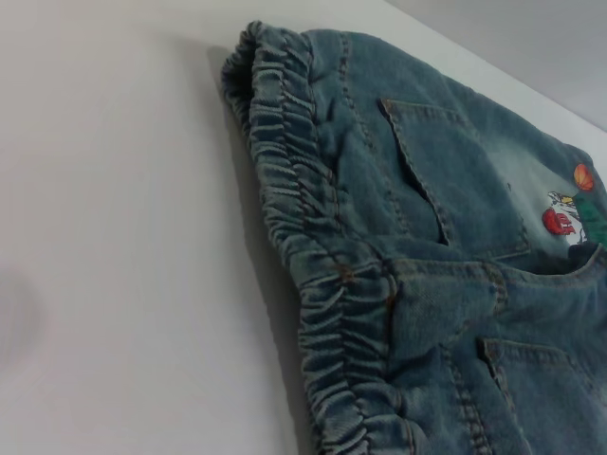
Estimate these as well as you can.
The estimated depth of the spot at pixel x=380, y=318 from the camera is 28.4 cm.
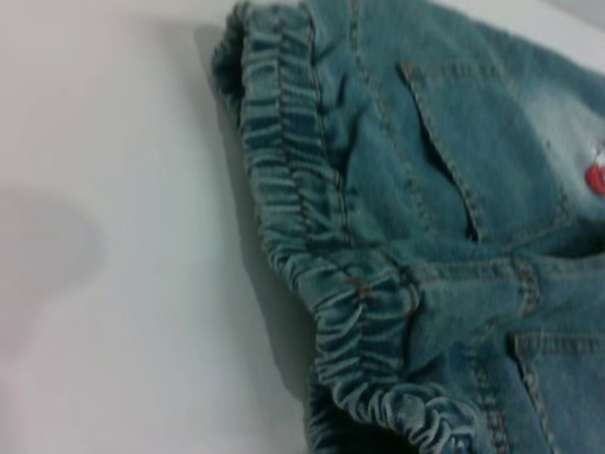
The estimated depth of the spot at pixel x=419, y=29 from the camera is 39.7 cm.
